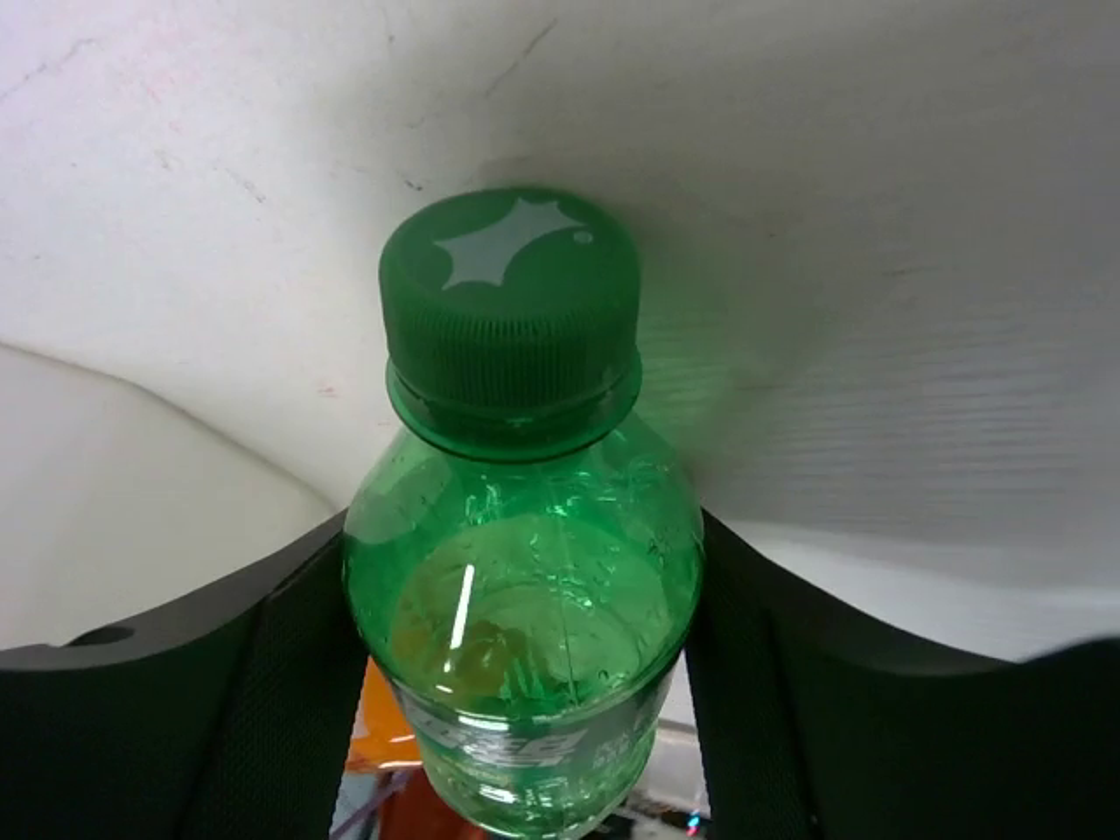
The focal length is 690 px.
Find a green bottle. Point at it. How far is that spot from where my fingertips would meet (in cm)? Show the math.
Where the fingertips would meet: at (531, 507), depth ≈ 14.9 cm
Green bottle: at (522, 529), depth ≈ 9.3 cm
Forward = object depth - fingertip depth = 9.3 - 14.9 = -5.6 cm
Right of the fingertips ≈ 0.1 cm
Down from the fingertips ≈ -0.3 cm
Total distance = √(forward² + right² + down²) = √((-5.6)² + 0.1² + (-0.3)²) = 5.6 cm
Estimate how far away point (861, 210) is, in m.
0.074
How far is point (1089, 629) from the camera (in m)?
0.147
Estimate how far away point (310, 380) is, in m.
0.149
